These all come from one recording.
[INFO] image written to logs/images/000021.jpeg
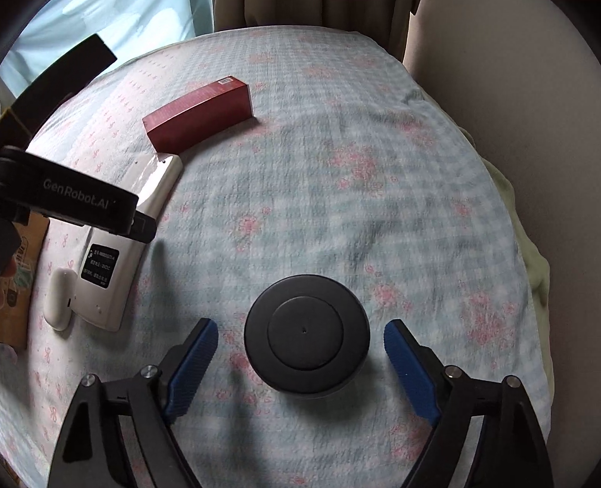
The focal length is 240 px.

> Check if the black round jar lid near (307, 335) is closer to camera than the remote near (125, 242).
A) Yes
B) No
A
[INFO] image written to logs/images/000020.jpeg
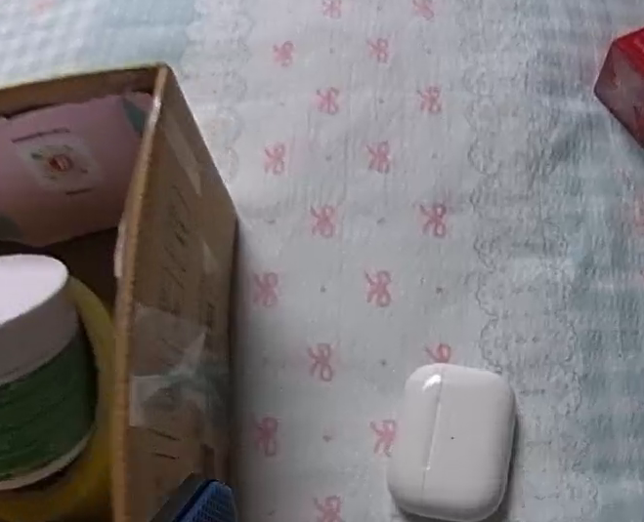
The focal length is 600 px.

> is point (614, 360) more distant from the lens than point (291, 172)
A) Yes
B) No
B
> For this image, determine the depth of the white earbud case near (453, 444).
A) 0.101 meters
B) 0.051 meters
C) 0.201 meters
C
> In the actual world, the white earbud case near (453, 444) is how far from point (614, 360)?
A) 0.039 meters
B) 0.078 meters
B
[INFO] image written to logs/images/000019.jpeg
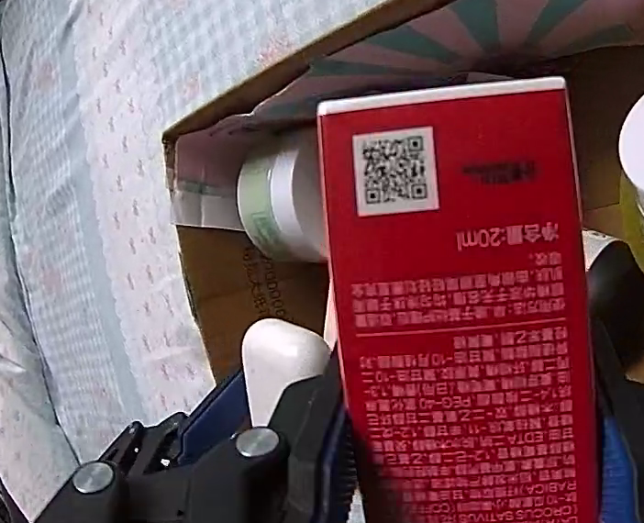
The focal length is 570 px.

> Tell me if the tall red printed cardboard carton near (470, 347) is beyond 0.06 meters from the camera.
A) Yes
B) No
A
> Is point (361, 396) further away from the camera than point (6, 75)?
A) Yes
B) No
B
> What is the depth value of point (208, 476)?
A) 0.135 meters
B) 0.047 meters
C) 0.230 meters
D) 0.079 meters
D
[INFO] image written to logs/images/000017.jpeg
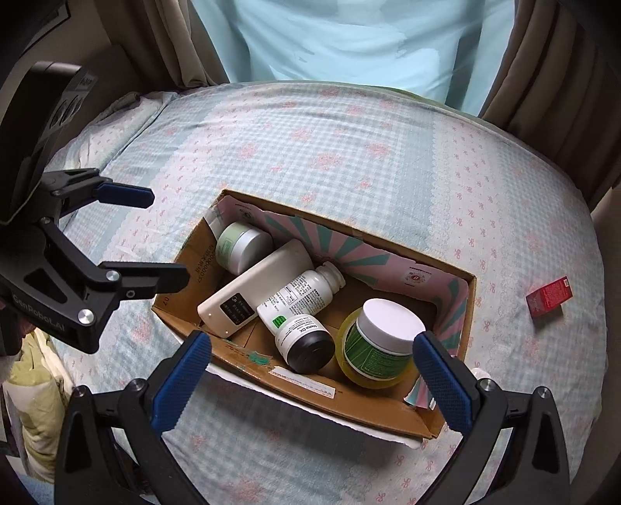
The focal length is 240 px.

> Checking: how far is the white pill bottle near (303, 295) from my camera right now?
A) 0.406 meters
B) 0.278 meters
B
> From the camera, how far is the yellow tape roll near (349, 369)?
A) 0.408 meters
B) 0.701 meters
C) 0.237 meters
C
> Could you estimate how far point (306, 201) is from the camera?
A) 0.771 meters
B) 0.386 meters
B
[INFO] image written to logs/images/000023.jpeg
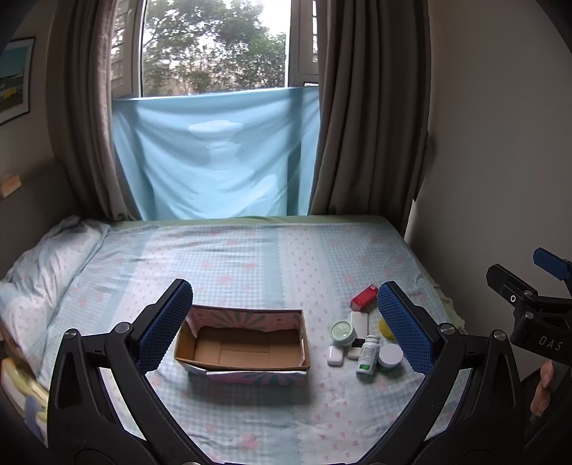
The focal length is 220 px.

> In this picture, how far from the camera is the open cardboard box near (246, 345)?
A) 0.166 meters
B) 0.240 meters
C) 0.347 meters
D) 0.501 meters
D
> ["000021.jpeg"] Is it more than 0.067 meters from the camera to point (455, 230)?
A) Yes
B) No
A
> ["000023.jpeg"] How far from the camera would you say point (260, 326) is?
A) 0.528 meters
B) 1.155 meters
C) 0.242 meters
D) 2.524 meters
A
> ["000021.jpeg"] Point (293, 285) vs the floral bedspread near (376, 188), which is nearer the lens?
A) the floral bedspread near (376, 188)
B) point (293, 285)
B
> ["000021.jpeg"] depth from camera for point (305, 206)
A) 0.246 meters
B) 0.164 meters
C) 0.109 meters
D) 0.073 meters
B
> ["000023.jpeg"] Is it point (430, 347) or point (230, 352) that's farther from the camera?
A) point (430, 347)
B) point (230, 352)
B
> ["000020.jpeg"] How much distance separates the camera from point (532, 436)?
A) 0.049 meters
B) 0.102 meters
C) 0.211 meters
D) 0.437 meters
C
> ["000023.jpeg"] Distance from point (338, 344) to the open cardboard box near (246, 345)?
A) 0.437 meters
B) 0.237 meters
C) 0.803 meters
B
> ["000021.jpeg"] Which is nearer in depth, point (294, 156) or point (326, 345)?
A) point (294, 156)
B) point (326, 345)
B
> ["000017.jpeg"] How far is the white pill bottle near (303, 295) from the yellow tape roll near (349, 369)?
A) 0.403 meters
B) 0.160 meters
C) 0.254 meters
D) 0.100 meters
D
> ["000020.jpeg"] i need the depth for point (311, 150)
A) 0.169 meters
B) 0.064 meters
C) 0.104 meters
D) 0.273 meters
D
